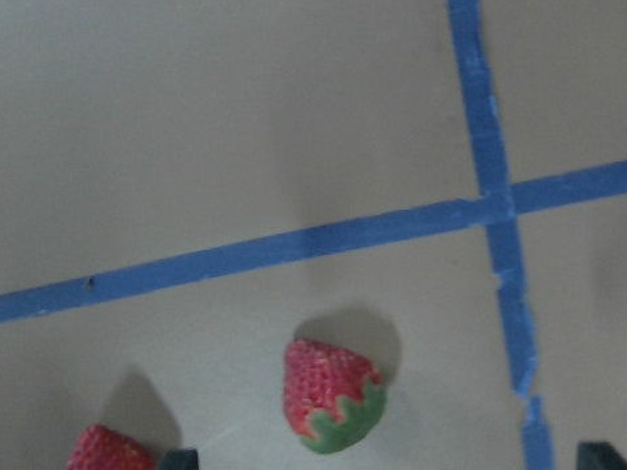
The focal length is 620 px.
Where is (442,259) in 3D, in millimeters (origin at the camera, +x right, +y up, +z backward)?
(41, -8, -196)

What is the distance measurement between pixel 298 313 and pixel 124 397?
71 mm

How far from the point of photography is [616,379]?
0.194 m

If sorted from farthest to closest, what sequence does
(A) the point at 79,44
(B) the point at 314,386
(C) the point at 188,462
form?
(A) the point at 79,44 > (B) the point at 314,386 > (C) the point at 188,462

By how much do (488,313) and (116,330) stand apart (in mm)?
126

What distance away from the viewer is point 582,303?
19.2 cm

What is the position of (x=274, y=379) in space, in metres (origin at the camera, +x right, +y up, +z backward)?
(-0.013, -0.049, -0.211)

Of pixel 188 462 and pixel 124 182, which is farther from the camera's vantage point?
pixel 124 182

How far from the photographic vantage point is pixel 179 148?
20.5 cm

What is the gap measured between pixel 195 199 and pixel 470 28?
0.102 metres

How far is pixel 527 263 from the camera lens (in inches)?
7.58

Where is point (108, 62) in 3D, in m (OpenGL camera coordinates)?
(-0.067, 0.056, -0.205)

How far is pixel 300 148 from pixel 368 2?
49mm

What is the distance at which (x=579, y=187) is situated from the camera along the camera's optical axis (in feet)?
0.612

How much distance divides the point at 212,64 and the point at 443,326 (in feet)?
0.368

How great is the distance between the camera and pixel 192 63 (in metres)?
0.200

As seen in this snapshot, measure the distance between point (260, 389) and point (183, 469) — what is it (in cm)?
7.8

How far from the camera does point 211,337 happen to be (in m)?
0.213

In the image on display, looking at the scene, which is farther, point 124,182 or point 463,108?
point 124,182

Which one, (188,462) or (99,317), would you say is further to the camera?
(99,317)

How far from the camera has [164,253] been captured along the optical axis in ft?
0.691

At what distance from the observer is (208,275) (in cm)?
20.9

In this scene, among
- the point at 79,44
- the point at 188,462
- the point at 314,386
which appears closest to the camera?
the point at 188,462
